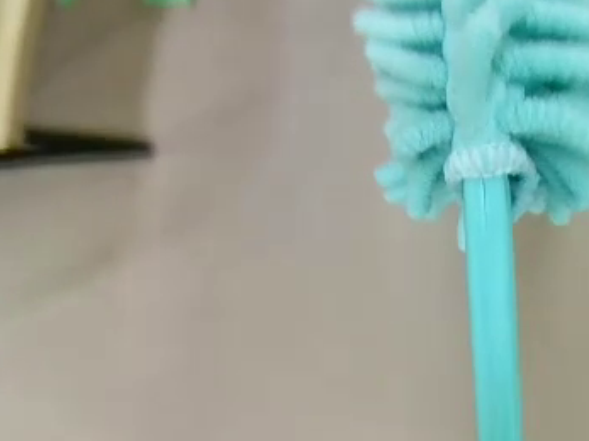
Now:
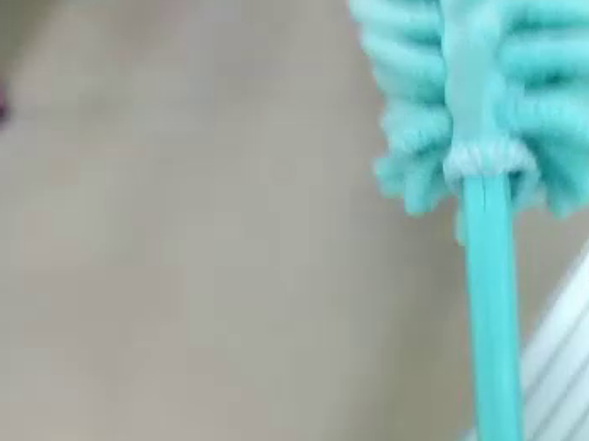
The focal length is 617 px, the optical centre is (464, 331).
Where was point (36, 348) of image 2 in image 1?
[257, 352]
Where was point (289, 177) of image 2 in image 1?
hidden
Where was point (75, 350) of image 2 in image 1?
[299, 339]
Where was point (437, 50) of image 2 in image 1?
moved
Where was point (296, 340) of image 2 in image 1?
[518, 252]
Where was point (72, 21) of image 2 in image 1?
[185, 41]
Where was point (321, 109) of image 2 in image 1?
hidden
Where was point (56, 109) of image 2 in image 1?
[203, 123]
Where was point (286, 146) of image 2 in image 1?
hidden
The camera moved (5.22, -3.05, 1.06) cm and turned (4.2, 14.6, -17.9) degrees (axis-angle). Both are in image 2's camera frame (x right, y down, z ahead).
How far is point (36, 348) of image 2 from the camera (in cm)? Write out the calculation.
In image 1: (257, 352)
Lens distortion: too large to triangulate
Estimated depth ≈ 36.5 cm
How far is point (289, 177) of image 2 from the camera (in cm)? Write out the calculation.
In image 1: hidden, so can't triangulate
Estimated depth ≈ 36.6 cm
